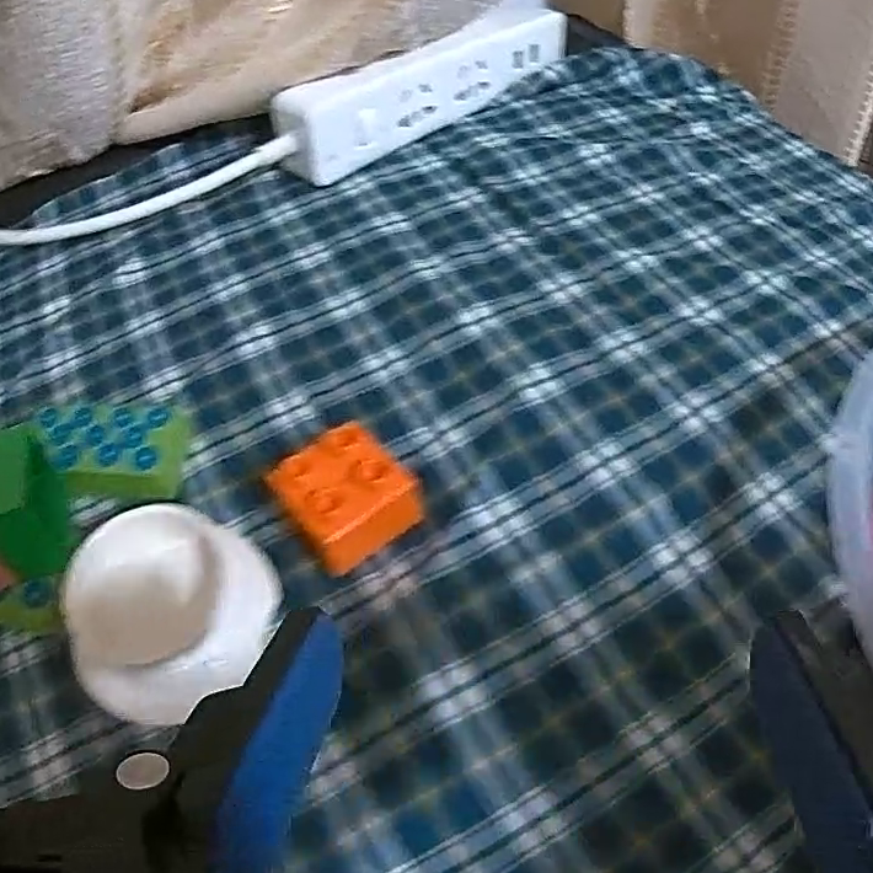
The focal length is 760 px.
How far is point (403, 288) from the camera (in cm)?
29.0
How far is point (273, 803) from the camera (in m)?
0.084
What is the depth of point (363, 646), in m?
0.193
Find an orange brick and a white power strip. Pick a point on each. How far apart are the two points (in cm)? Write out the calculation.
Orange brick: at (343, 494), depth ≈ 20.4 cm
White power strip: at (343, 122), depth ≈ 32.8 cm
Offset in the image plane ≈ 16.5 cm
Depth offset = 32.8 - 20.4 = 12.4 cm
Total distance = sqrt(offset in the image plane^2 + depth offset^2) = sqrt(16.5^2 + 12.4^2) = 20.6 cm
